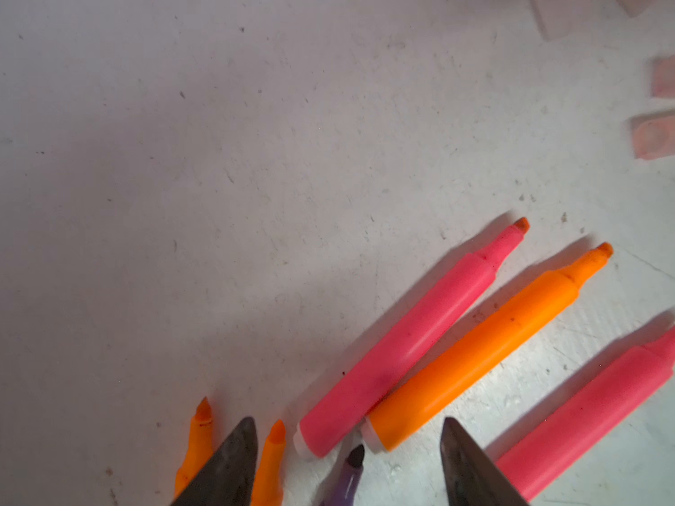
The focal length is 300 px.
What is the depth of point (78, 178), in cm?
12.3
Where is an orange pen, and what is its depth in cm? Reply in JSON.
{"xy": [404, 412], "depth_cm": 11.3}
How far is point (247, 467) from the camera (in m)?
0.09
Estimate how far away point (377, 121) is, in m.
0.13
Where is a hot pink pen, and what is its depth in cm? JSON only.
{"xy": [545, 453], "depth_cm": 11.6}
